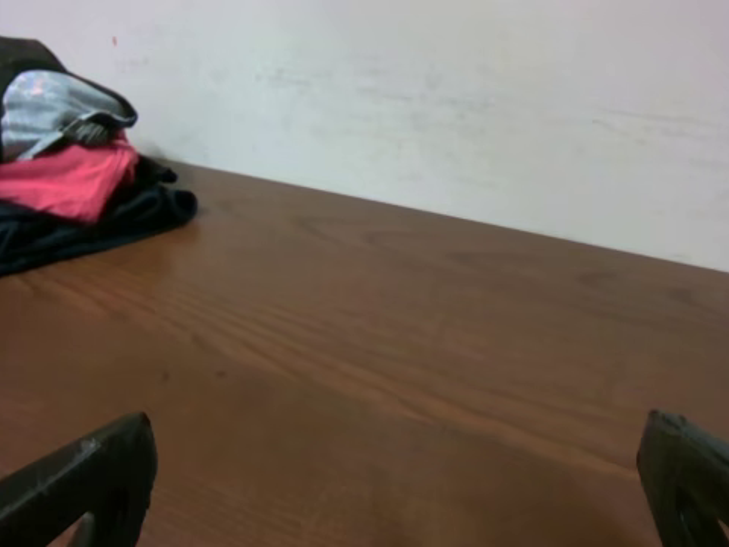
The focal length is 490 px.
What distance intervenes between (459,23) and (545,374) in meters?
0.39

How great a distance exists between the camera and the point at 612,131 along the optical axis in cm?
51.1

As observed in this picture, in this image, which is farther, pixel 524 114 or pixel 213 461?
pixel 524 114

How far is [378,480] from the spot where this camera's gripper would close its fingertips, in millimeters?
214

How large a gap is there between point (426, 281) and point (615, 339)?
18.0 cm

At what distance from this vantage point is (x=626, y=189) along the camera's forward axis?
0.53 metres

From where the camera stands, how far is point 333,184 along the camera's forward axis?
0.68 m

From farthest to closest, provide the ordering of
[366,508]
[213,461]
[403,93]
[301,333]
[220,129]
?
[220,129] → [403,93] → [301,333] → [213,461] → [366,508]

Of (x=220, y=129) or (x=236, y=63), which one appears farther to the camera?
(x=220, y=129)

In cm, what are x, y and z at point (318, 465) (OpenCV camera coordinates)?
(-2.7, 11.6, 29.9)

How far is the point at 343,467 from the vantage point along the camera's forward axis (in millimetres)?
298

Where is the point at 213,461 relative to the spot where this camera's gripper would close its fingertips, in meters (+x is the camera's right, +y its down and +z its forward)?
(-0.095, 0.078, 0.205)

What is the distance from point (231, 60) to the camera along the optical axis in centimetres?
66.2

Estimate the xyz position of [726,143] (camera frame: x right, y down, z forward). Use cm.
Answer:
(36.6, -13.1, 47.3)

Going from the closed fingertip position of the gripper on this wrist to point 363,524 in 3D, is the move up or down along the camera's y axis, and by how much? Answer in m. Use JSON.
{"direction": "down", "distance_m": 0.101}

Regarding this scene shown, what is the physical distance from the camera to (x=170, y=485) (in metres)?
0.28

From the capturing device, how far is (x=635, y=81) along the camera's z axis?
1.584ft

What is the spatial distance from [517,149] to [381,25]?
0.21 metres

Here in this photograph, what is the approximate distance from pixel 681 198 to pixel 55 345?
60.7cm

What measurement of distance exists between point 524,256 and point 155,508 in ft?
1.40

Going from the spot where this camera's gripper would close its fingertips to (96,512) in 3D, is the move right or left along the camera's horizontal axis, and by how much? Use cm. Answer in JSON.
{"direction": "left", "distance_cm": 5.0}

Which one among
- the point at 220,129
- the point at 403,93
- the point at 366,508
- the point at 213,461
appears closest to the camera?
the point at 366,508

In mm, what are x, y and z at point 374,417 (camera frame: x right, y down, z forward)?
(7, 97, 333)

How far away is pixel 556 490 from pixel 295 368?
196 millimetres

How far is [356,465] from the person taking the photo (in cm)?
29.9

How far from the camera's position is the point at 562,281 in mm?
495
